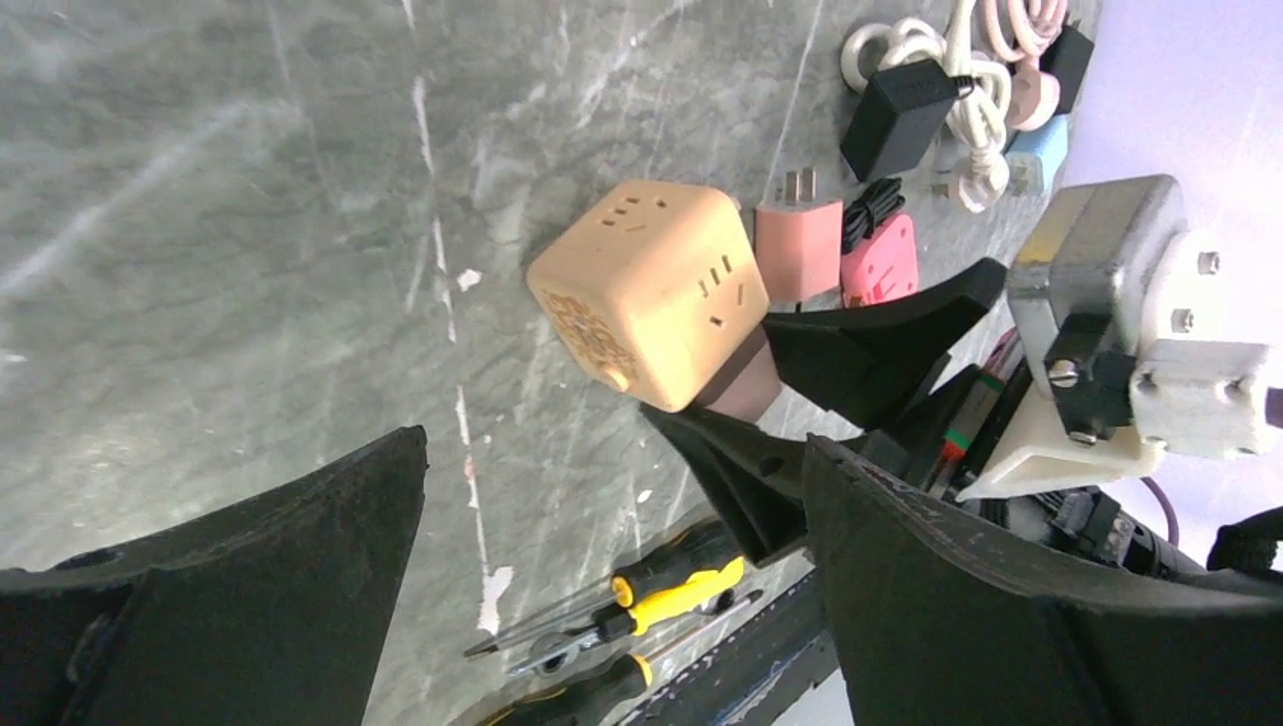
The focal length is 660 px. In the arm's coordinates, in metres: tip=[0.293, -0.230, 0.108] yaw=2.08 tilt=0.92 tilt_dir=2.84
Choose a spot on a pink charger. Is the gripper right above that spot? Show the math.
Pink charger: pixel (879, 265)
Spot straight below the gripper: (424, 354)
Offset right in the image ≈ 0.260 m
Offset up in the image ≈ 0.007 m
Image right, in the arm's axes = (cos(yaw), sin(yaw)) = (cos(2.08), sin(2.08)) = (-0.487, 0.873)
Image up, in the arm's axes = (-sin(yaw), cos(yaw)) = (-0.873, -0.487)
Move = offset right × image right + offset up × image up = 0.260 × (-0.487, 0.873) + 0.007 × (-0.873, -0.487) = (-0.133, 0.224) m
Goal = tip + move = (0.293, -0.230) + (-0.133, 0.224) = (0.160, -0.006) m
Length of the move = √((-0.133)² + 0.224²) = 0.261 m
Lined up (within 0.02 m)? 0.261 ≥ 0.02, so no
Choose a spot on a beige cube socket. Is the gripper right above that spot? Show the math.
Beige cube socket: pixel (648, 288)
Spot straight below the gripper: (424, 354)
Offset right in the image ≈ 0.046 m
Offset up in the image ≈ 0.025 m
Image right, in the arm's axes = (cos(yaw), sin(yaw)) = (cos(2.08), sin(2.08)) = (-0.487, 0.873)
Image up, in the arm's axes = (-sin(yaw), cos(yaw)) = (-0.873, -0.487)
Move = offset right × image right + offset up × image up = 0.046 × (-0.487, 0.873) + 0.025 × (-0.873, -0.487) = (-0.044, 0.028) m
Goal = tip + move = (0.293, -0.230) + (-0.044, 0.028) = (0.249, -0.202) m
Length of the move = √((-0.044)² + 0.028²) = 0.052 m
Lined up (within 0.02 m)? 0.052 ≥ 0.02, so no
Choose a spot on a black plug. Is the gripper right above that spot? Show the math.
Black plug: pixel (911, 94)
Spot straight below the gripper: (424, 354)
Offset right in the image ≈ 0.213 m
Offset up in the image ≈ 0.092 m
Image right, in the arm's axes = (cos(yaw), sin(yaw)) = (cos(2.08), sin(2.08)) = (-0.487, 0.873)
Image up, in the arm's axes = (-sin(yaw), cos(yaw)) = (-0.873, -0.487)
Move = offset right × image right + offset up × image up = 0.213 × (-0.487, 0.873) + 0.092 × (-0.873, -0.487) = (-0.184, 0.141) m
Goal = tip + move = (0.293, -0.230) + (-0.184, 0.141) = (0.109, -0.089) m
Length of the move = √((-0.184)² + 0.141²) = 0.232 m
Lined up (within 0.02 m)? 0.232 ≥ 0.02, so no
